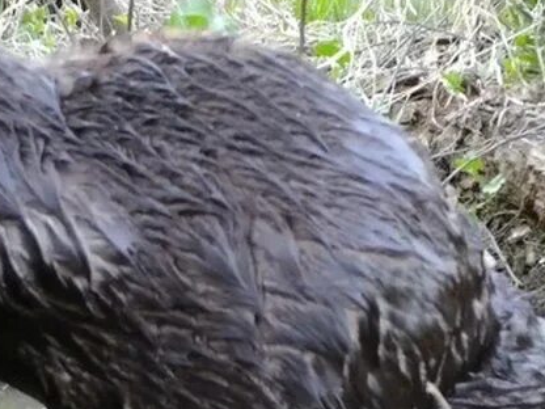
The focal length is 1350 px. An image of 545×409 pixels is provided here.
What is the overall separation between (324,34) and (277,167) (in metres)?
2.72

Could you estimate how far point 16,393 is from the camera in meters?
3.47

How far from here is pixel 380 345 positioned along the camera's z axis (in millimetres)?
1839

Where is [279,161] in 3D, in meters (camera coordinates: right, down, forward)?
(0.01, -0.06, 1.89)

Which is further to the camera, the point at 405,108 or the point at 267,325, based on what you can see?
the point at 405,108

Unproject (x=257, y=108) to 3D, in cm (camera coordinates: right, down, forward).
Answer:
(-2, -14, 193)

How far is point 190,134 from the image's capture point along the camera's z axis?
188cm

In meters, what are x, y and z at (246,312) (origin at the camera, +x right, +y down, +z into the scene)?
(-0.03, 0.14, 1.78)

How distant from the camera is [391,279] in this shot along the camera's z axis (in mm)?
1850

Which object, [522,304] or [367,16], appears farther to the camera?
[367,16]

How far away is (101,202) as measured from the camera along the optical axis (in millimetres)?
1774

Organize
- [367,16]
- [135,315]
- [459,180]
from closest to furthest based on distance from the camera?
1. [135,315]
2. [459,180]
3. [367,16]

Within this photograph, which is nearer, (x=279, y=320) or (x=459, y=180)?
(x=279, y=320)

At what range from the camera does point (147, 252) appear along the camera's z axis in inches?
69.5

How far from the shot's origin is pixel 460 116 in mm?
3721

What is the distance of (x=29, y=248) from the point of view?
171 cm

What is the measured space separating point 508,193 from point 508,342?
132 cm

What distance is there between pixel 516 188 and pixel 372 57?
0.95 metres

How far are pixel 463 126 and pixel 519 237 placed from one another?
0.40 metres

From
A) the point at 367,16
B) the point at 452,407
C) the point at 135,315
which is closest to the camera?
the point at 135,315

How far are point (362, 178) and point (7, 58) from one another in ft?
1.74

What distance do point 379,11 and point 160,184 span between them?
10.1 ft

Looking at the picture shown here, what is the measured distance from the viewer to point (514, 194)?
3.46 m
